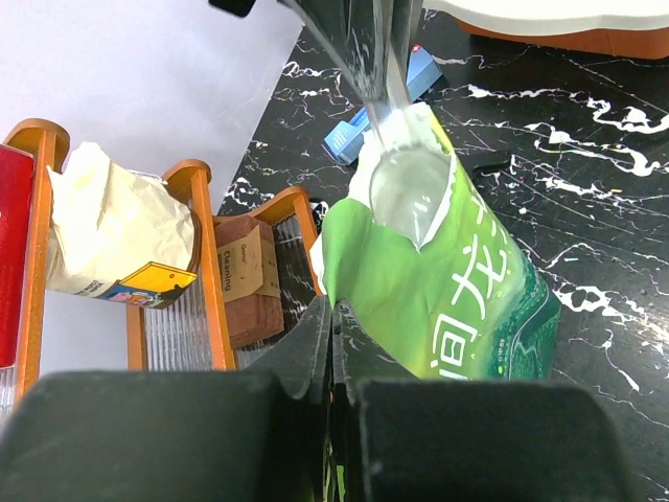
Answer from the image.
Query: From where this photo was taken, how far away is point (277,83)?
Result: 668 mm
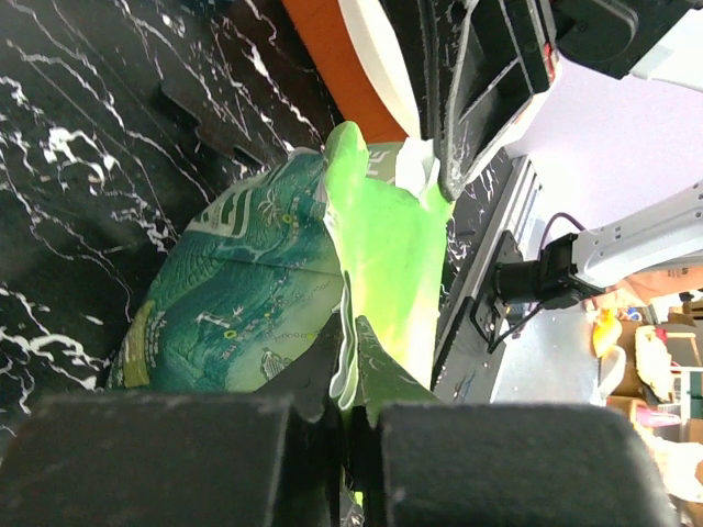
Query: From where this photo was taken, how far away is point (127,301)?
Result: 291 mm
